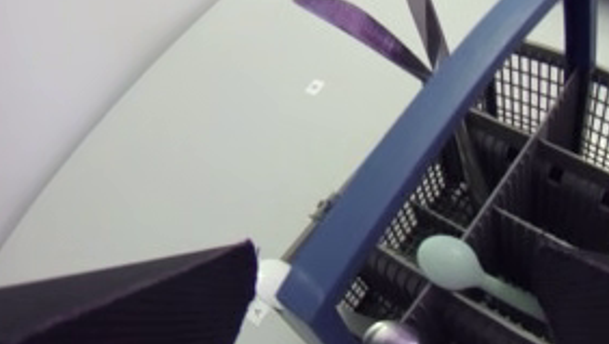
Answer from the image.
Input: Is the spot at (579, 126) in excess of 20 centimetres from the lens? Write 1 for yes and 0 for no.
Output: 1
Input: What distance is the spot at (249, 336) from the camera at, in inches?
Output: 14.6 inches
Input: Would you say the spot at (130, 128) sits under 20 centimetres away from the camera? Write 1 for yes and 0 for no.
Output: 0
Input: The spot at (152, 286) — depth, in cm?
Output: 7.2 centimetres
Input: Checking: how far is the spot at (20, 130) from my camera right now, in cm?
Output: 55.1 centimetres
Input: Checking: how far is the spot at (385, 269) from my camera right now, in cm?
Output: 26.2 centimetres
